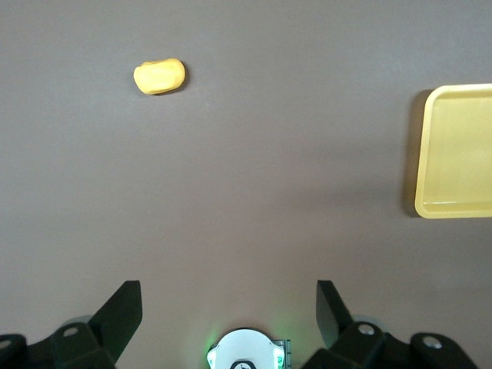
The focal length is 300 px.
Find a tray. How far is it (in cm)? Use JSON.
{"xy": [455, 154], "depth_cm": 59.5}
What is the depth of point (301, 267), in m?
0.663
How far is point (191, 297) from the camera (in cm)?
68.9
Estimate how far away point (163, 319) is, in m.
0.705
